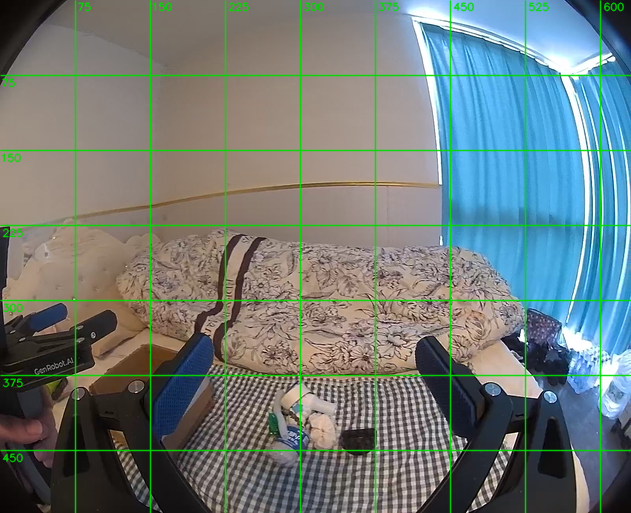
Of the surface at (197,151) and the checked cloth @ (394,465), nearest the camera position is the checked cloth @ (394,465).
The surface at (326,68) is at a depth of 114.2cm.
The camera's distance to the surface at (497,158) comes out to 110.7cm.
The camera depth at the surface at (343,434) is 40.2cm.
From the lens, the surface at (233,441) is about 42.0cm away.
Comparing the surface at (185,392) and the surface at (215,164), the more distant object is the surface at (215,164).
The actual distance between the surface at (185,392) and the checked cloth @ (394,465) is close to 47.2cm.
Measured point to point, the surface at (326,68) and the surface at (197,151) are 102.8cm apart.
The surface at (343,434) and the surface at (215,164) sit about 160.3cm from each other.
